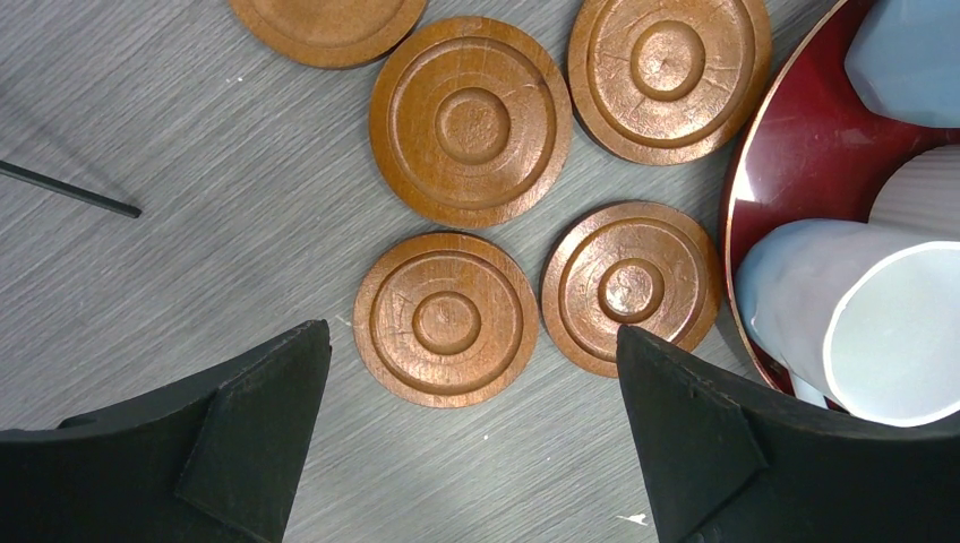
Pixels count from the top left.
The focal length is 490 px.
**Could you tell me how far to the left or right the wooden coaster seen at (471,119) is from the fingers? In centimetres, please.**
left 0.2 centimetres

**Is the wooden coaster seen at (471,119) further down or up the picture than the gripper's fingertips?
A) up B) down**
A) up

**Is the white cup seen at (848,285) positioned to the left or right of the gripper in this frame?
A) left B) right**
B) right

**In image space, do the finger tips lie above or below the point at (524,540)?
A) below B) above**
B) above

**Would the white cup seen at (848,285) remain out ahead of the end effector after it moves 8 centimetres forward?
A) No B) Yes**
A) No

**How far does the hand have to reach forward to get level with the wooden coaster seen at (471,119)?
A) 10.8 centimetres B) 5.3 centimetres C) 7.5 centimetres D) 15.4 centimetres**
D) 15.4 centimetres

